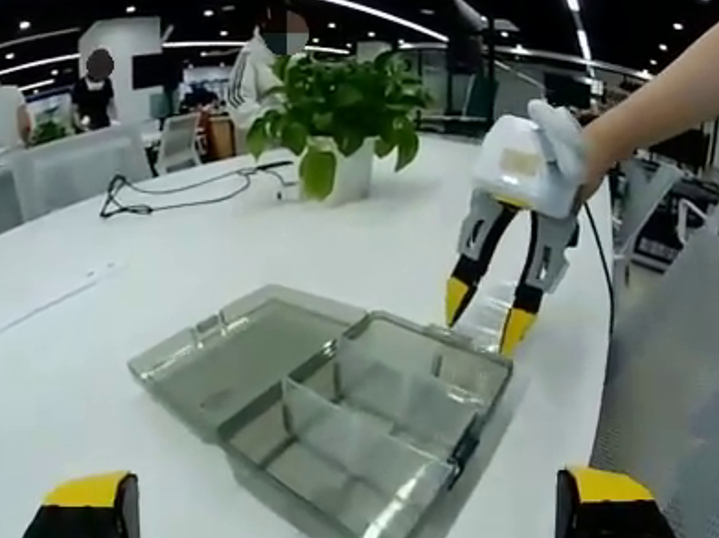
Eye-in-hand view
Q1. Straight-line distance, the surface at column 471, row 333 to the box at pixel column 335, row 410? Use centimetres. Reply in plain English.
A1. Somewhere around 19.9 cm.

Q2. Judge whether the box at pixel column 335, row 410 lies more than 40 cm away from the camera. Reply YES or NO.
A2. NO

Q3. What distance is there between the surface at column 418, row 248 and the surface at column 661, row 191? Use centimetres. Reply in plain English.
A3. Straight line: 108.7 cm.

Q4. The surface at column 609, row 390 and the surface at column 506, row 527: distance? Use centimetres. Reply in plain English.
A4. Roughly 19.5 cm in a straight line.

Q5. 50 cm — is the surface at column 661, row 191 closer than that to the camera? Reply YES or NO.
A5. NO

